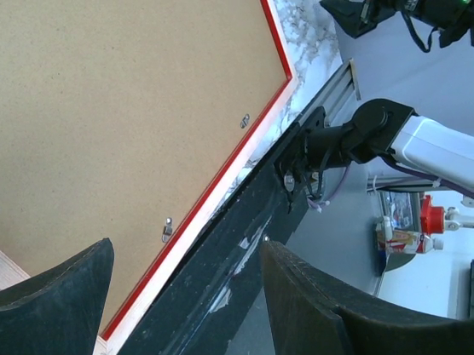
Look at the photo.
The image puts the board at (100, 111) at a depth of 245 mm.
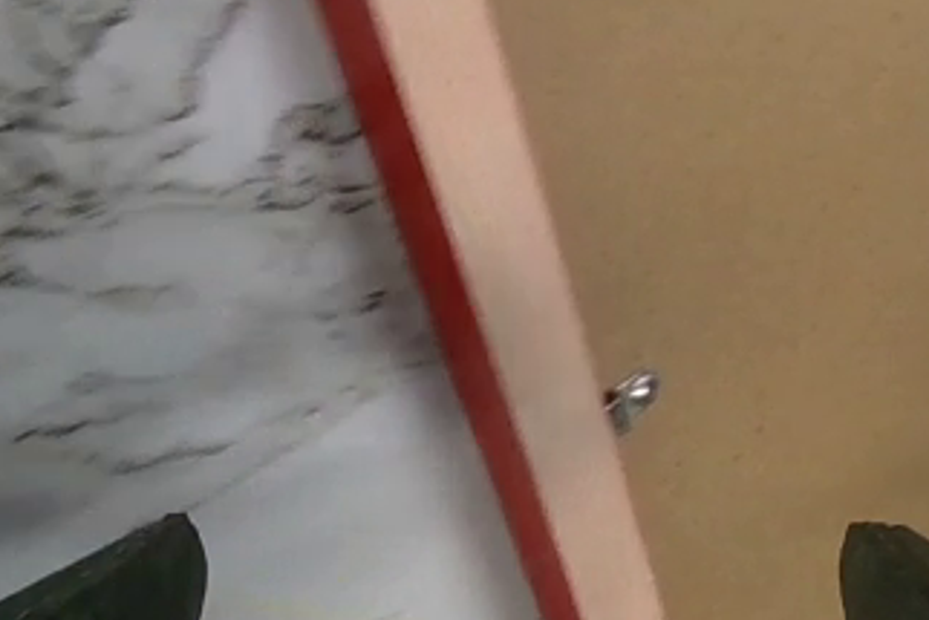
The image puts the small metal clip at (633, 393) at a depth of 202 mm.
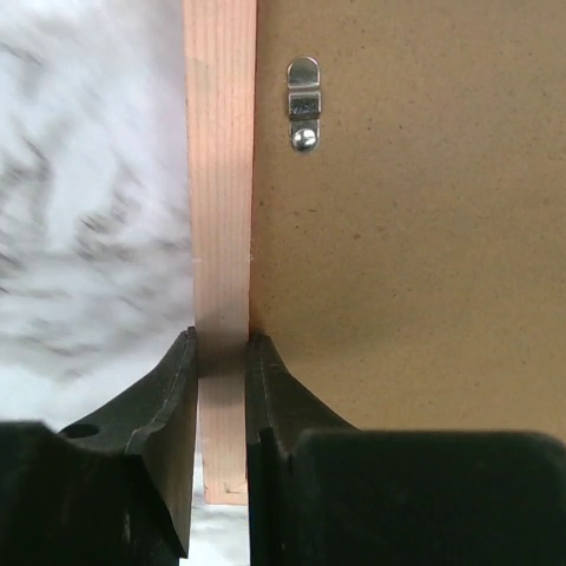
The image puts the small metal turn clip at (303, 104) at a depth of 118 mm.
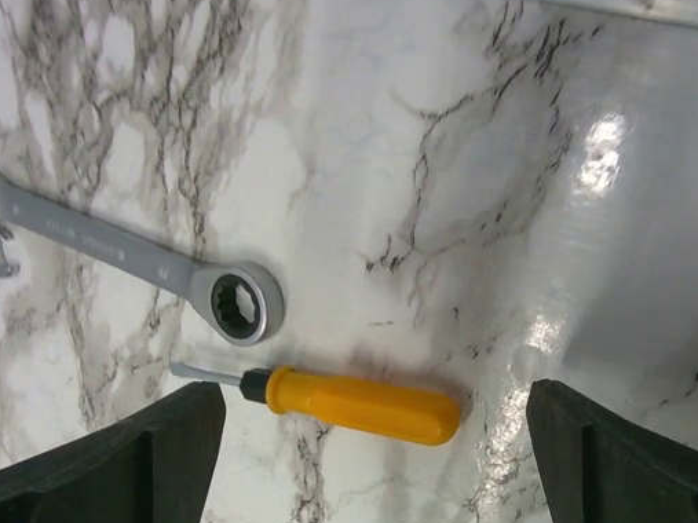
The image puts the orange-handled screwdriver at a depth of 187 mm.
